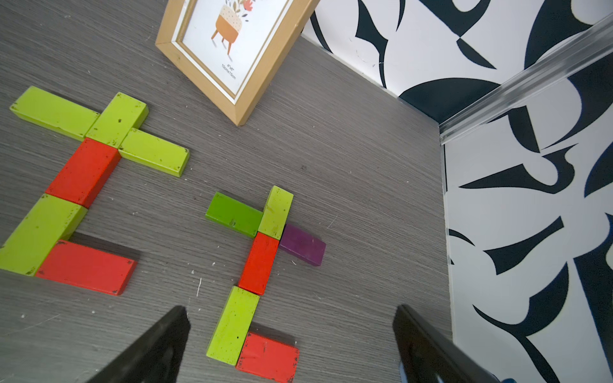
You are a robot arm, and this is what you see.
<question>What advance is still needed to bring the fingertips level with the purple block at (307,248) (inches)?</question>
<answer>5.8</answer>
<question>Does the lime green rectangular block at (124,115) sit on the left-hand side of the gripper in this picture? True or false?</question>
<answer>true</answer>
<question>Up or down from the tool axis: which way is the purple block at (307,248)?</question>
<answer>down</answer>
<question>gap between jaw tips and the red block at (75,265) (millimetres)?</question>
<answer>207</answer>
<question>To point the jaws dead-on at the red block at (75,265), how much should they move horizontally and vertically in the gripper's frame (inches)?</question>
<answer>left: 7.4, down: 1.8</answer>
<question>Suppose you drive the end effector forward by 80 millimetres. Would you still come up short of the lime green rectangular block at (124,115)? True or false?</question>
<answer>true</answer>
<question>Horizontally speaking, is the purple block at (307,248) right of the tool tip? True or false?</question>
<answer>true</answer>
